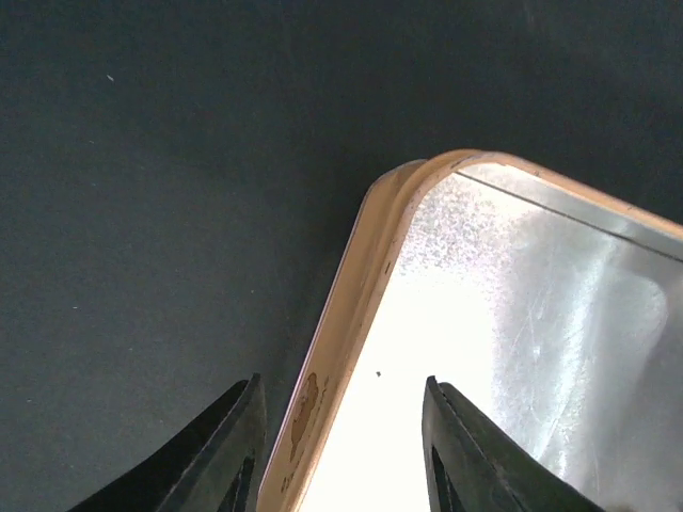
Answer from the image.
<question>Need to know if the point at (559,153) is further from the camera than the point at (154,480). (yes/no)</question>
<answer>yes</answer>
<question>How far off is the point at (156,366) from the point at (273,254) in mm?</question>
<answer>62</answer>
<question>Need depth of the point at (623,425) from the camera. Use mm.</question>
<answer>172</answer>
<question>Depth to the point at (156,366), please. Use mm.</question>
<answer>156</answer>
